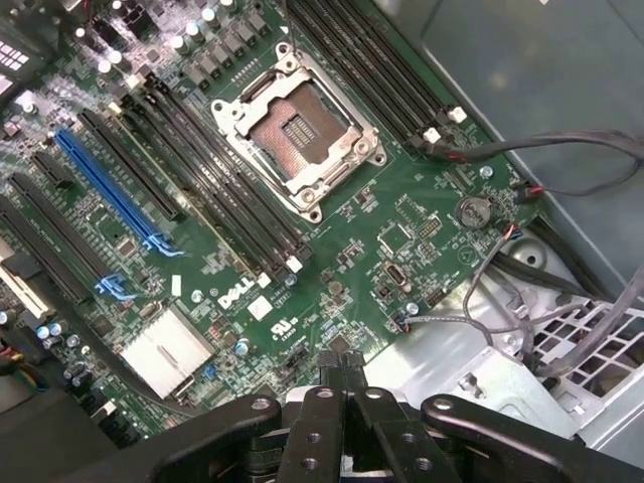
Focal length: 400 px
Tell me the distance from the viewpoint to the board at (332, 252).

26.0 cm

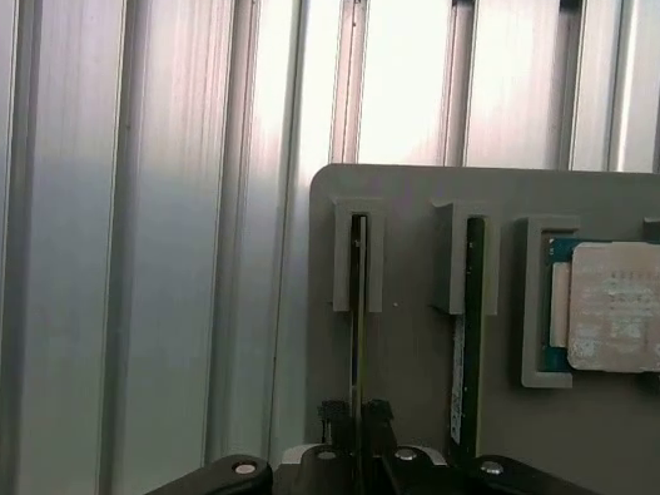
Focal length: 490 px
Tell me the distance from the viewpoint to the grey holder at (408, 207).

17.5 cm

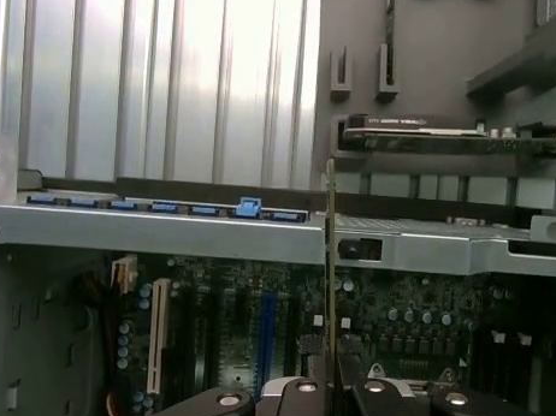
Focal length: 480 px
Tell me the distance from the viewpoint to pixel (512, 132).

29.1 cm

